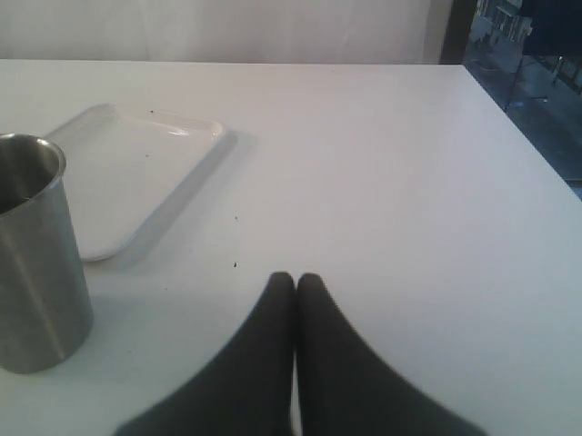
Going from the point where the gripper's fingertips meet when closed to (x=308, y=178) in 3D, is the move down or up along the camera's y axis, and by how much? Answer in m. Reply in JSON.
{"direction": "up", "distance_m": 0.055}

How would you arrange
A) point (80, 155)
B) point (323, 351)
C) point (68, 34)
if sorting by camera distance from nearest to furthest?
point (323, 351), point (80, 155), point (68, 34)

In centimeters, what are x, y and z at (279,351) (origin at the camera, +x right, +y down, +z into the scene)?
(-0.2, 2.7, 7.9)

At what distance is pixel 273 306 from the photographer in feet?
0.315

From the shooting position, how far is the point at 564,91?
2.549 meters

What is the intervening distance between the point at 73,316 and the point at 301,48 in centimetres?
58.0

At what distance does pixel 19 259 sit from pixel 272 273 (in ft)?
0.580

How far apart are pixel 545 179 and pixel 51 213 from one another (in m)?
0.450

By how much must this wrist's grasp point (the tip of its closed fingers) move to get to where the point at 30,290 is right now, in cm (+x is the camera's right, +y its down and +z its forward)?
(-13.8, 1.4, 11.8)

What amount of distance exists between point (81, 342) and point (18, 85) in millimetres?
491

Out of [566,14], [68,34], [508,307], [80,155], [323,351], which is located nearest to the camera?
[323,351]

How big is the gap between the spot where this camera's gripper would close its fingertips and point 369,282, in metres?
0.235

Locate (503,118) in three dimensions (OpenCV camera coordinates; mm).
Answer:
(274, -103, 579)

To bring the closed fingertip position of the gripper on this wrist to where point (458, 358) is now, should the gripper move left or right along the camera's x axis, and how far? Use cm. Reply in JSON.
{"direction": "right", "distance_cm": 10.8}

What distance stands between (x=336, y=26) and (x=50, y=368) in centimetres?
61.9

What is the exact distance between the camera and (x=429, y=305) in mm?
327

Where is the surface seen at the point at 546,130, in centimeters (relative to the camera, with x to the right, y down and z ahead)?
(123.3, -32.8, 217.0)

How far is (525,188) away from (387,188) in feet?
0.448

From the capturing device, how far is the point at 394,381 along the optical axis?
7.0cm

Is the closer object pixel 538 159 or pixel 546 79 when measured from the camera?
pixel 538 159

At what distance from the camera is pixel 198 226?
39.5cm

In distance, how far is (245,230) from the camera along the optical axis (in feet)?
1.287

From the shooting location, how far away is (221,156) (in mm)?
491

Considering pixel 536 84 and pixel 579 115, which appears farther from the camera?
pixel 536 84

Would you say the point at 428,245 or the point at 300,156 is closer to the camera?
the point at 428,245

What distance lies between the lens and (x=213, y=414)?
6.0cm

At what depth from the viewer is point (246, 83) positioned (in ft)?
2.174
